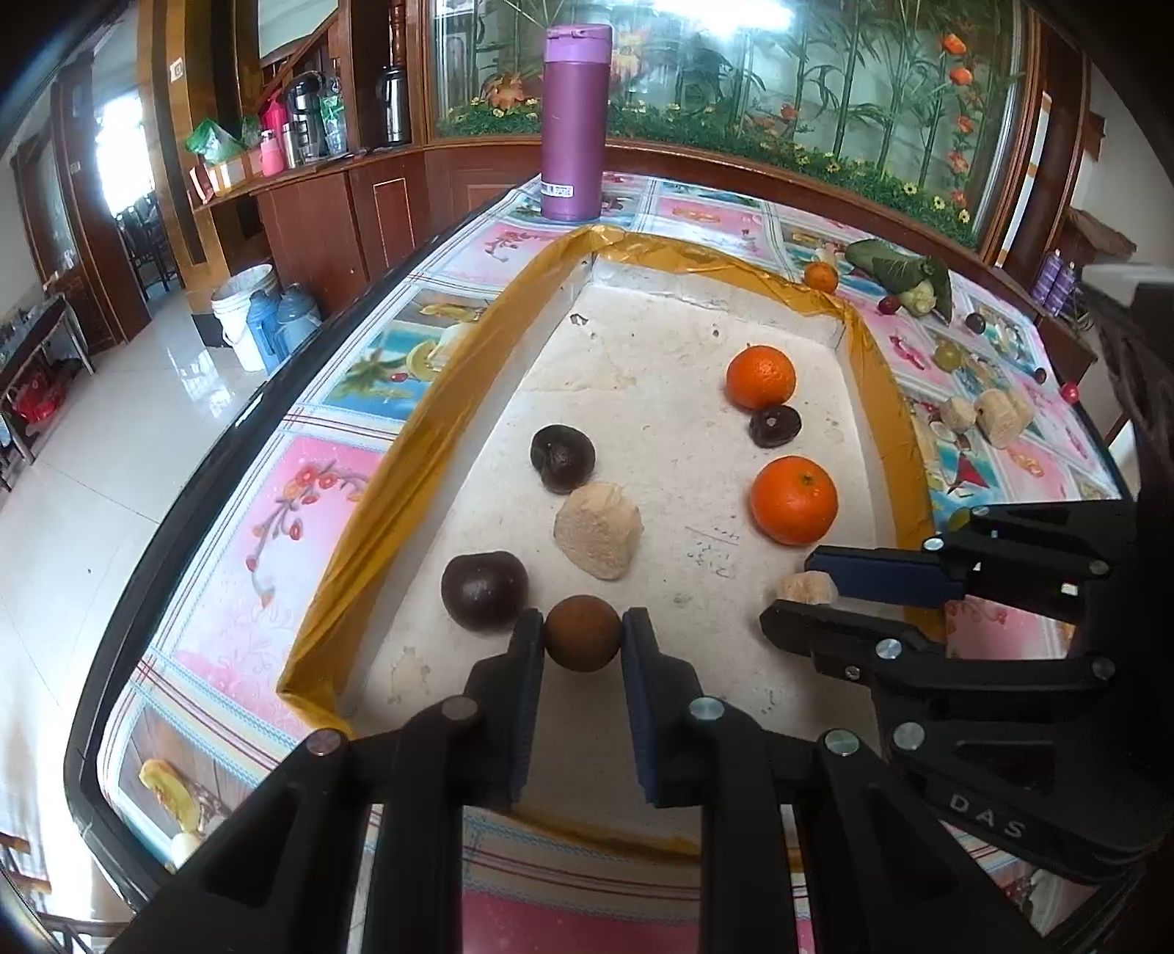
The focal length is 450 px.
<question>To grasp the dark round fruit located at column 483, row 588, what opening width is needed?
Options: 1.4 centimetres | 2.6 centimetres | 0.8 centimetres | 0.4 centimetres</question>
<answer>2.6 centimetres</answer>
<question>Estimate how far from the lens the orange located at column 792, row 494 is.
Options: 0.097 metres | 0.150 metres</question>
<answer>0.150 metres</answer>
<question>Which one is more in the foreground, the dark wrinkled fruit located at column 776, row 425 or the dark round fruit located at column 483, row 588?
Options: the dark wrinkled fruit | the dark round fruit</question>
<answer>the dark round fruit</answer>
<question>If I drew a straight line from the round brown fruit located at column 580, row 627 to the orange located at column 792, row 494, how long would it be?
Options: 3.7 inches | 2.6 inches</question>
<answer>3.7 inches</answer>
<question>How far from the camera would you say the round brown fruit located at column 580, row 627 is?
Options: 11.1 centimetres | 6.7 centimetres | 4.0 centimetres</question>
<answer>11.1 centimetres</answer>
